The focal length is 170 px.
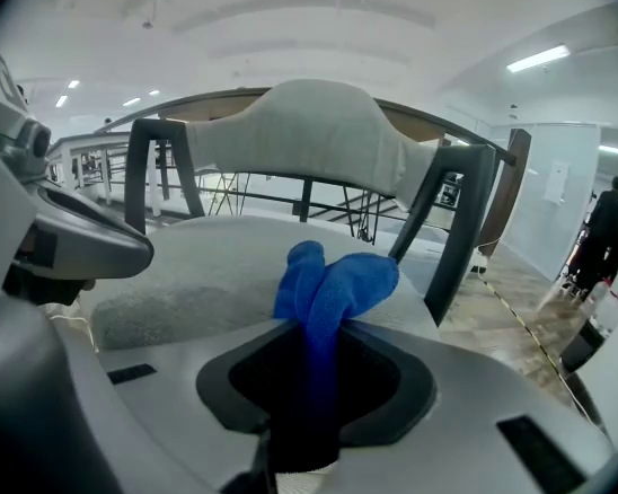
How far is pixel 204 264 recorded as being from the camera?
18.2cm

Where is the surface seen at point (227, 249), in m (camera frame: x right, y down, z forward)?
(-0.109, 0.005, 0.217)

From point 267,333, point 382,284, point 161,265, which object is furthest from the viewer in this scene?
point 161,265

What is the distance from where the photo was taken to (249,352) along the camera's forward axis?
0.07 metres

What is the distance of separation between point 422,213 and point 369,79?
5.22 metres

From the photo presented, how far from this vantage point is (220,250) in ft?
0.70

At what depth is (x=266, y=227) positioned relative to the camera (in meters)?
0.31

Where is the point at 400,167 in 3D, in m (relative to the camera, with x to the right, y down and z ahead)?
(0.174, -0.150, 0.278)

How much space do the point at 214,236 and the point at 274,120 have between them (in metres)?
0.32

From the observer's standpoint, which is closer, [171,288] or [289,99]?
[171,288]

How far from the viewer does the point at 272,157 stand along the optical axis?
393 mm

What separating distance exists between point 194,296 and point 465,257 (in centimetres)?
27.2

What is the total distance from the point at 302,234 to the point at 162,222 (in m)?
1.53

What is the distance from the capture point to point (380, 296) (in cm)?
11.2

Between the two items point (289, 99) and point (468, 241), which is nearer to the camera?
point (468, 241)

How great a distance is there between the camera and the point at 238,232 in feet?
0.89

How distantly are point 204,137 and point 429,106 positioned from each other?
416.6 centimetres

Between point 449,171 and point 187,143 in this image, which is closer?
point 449,171

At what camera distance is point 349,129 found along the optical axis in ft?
1.13

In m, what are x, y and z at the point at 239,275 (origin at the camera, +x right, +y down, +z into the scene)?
(-0.074, 0.031, 0.175)

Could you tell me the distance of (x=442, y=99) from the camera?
6.658 feet

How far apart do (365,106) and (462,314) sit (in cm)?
112.7

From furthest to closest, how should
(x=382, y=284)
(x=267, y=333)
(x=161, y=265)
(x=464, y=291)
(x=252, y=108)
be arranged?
(x=464, y=291), (x=252, y=108), (x=161, y=265), (x=382, y=284), (x=267, y=333)
